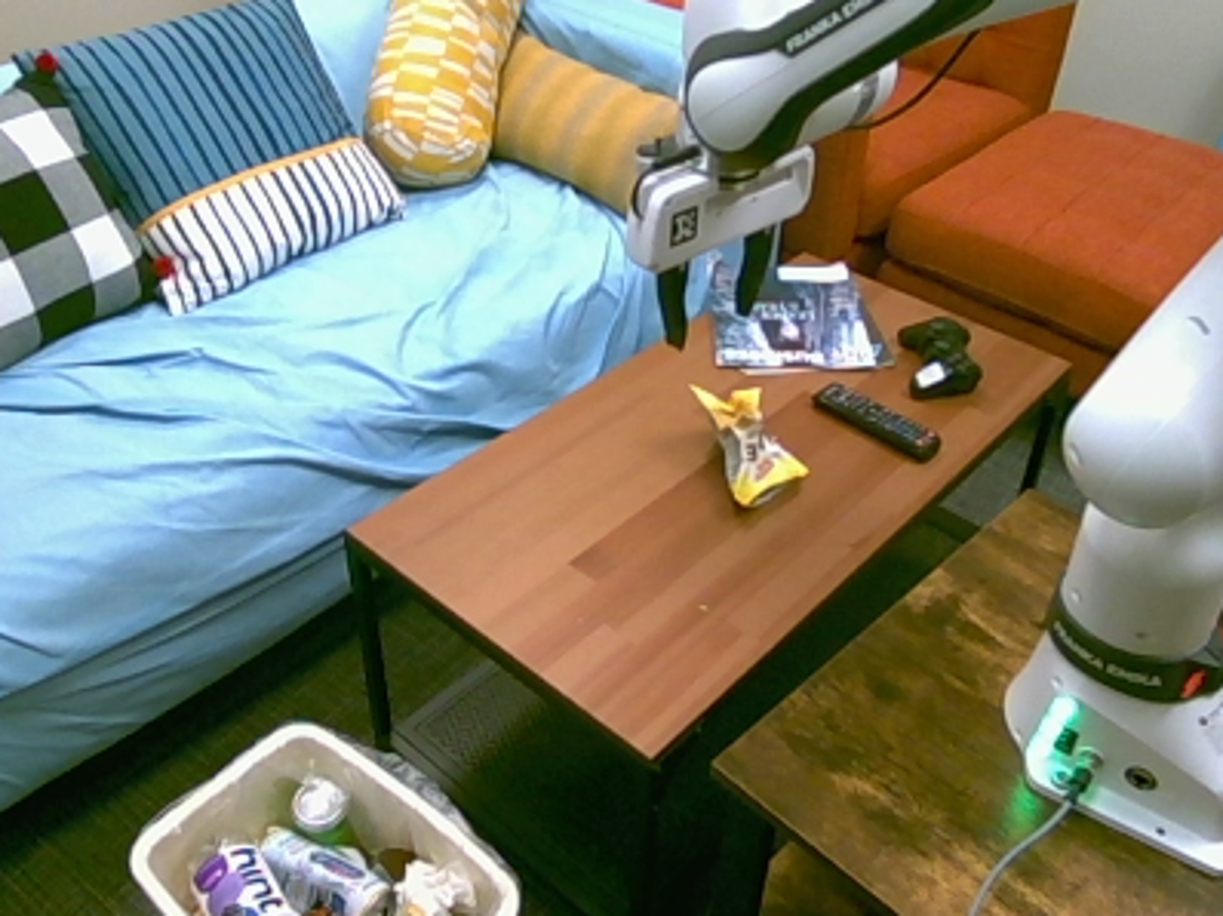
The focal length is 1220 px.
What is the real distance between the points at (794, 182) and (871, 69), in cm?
30.6
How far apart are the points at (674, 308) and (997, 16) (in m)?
0.40
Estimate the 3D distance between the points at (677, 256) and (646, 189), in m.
0.07
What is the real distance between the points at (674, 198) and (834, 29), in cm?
23.8
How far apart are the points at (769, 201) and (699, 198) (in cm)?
9.4
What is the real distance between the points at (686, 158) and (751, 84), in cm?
17.3
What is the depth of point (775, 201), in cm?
107.7
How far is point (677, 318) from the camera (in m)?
1.08
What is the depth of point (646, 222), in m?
0.99
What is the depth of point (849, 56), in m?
0.78
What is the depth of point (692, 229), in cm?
101.9
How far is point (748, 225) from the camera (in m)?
1.07
